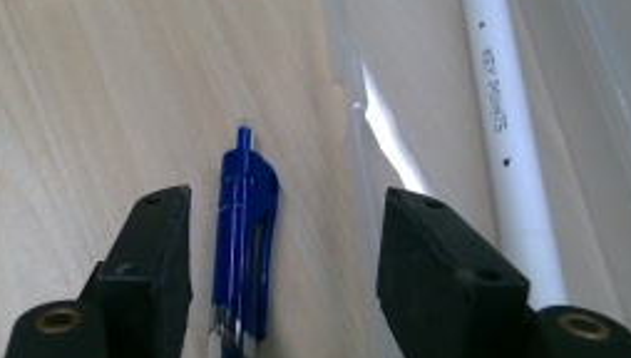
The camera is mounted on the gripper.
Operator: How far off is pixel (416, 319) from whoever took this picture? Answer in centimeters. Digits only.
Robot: 9
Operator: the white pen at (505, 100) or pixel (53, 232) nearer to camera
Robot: pixel (53, 232)
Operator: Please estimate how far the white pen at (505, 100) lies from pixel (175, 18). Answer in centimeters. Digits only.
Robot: 10
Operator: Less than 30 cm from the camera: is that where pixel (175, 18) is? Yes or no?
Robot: Yes.
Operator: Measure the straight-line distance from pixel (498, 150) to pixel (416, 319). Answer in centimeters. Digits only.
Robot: 9
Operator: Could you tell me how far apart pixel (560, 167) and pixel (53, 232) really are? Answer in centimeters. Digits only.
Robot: 15
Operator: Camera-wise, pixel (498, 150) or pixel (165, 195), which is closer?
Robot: pixel (165, 195)
